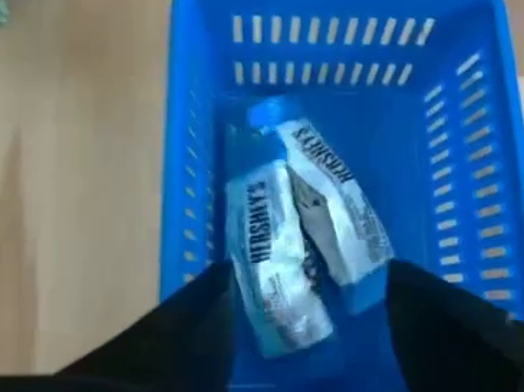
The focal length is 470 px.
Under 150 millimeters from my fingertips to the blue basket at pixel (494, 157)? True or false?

True.

